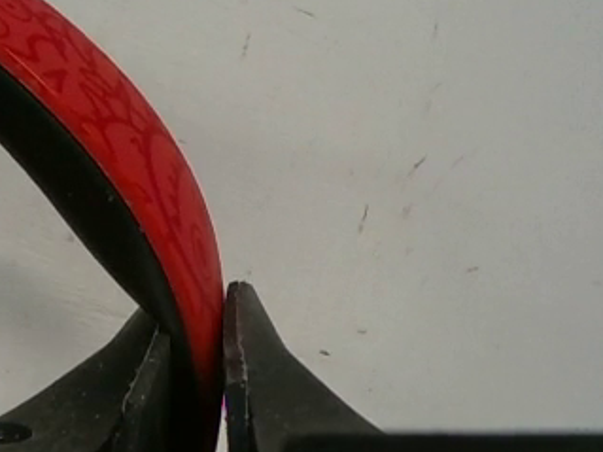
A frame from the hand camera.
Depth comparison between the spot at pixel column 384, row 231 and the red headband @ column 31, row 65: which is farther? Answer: the spot at pixel column 384, row 231
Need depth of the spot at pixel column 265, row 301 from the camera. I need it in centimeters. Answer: 34.4 centimeters
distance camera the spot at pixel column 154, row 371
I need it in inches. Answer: 4.0 inches
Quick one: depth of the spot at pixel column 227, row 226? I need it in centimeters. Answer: 34.6 centimeters
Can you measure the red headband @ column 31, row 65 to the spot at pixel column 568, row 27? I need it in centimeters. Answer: 40.7 centimeters
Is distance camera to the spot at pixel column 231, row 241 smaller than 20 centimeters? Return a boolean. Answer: false
